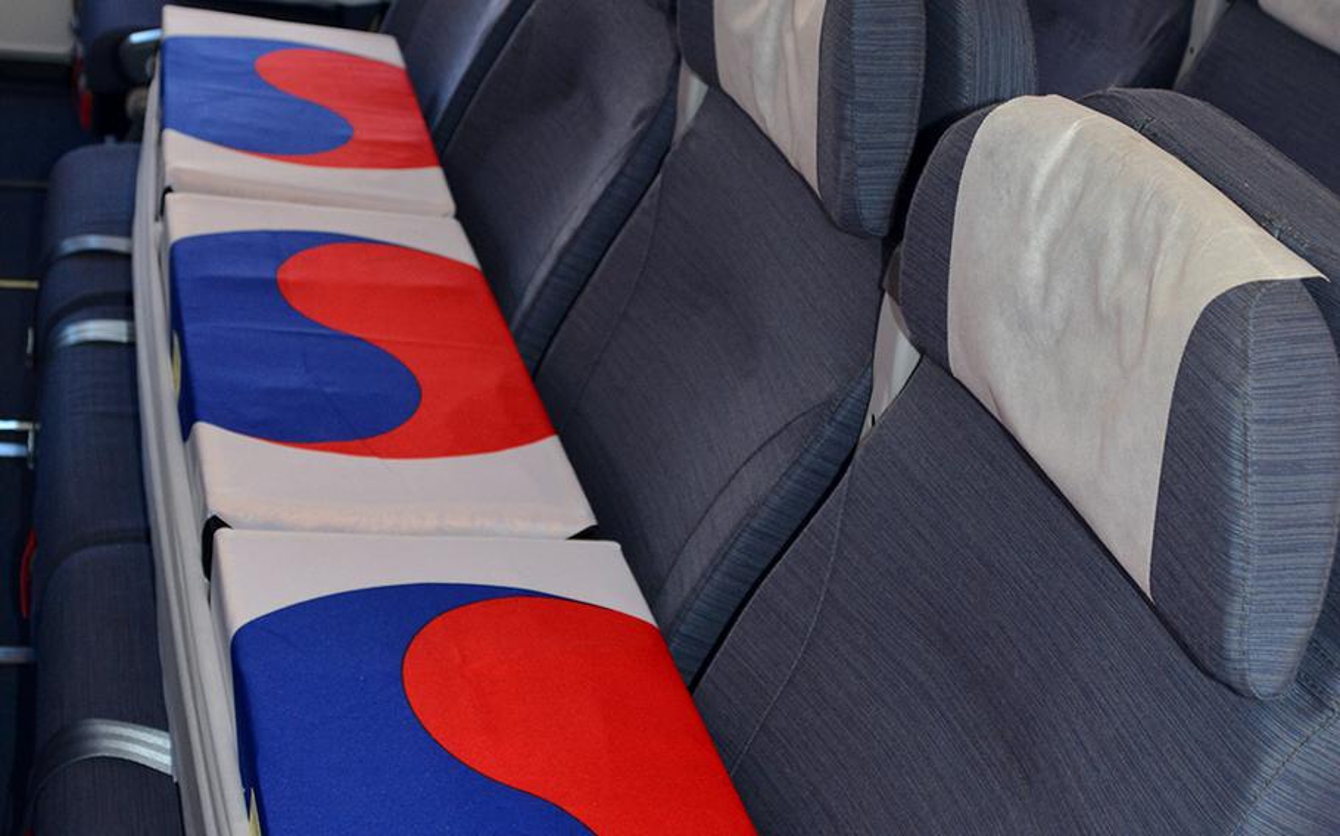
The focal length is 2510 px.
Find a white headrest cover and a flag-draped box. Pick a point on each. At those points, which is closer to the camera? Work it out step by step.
White headrest cover: pixel (1090, 300), depth: about 155.9 cm
Flag-draped box: pixel (354, 377), depth: about 221.4 cm
Compare the depths: 155.9 < 221.4
Answer: white headrest cover
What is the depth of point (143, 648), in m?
2.212
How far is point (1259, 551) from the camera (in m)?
1.443
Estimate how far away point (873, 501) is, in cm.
186.5
